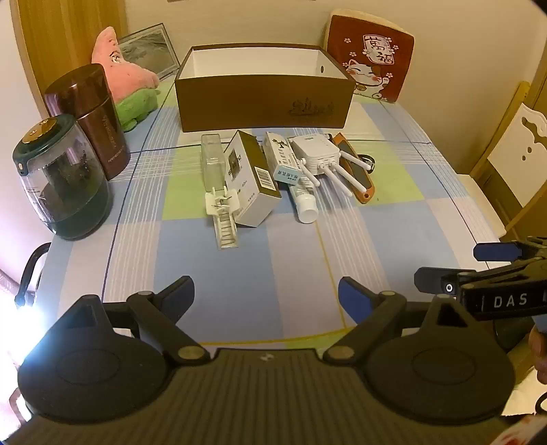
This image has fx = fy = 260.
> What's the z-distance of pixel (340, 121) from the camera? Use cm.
The camera is 49.7 cm from pixel (340, 121).
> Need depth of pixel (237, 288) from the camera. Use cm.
I'd estimate 29.0 cm.
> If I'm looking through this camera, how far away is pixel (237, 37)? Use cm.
Close to 66.7 cm.
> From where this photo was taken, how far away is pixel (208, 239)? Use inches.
Maybe 13.0 in.
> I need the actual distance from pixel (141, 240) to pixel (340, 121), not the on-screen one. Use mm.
Looks like 441 mm.
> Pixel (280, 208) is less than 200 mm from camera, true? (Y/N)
N
